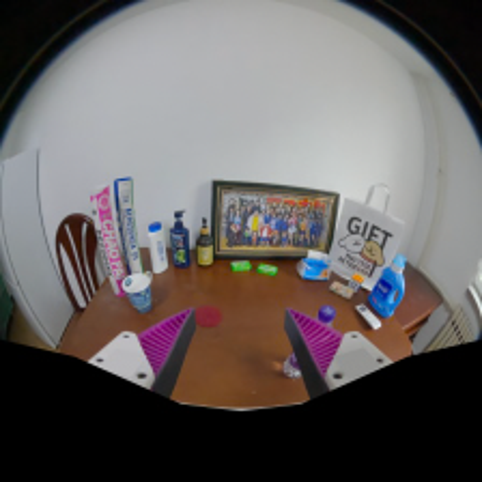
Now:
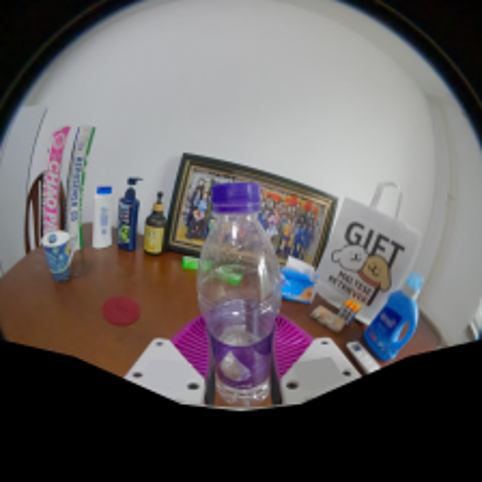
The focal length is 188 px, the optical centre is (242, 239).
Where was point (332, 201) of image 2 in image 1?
[335, 196]
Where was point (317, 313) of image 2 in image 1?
[333, 286]
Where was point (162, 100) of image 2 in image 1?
[176, 131]
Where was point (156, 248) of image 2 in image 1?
[208, 261]
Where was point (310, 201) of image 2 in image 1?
[318, 200]
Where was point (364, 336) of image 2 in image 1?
[368, 300]
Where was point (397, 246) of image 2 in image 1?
[386, 233]
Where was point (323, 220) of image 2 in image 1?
[330, 212]
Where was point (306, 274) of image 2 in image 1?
[322, 260]
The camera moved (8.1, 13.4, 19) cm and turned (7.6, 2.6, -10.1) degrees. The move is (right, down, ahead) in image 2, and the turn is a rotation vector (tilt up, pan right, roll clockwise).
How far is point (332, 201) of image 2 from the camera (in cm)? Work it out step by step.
Same point in image 1: (335, 196)
Lens distortion: too large to triangulate
Depth by eye ≈ 67.8 cm
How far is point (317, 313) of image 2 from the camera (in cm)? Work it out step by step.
Same point in image 1: (333, 286)
Lens distortion: too large to triangulate
Depth by eye ≈ 47.9 cm
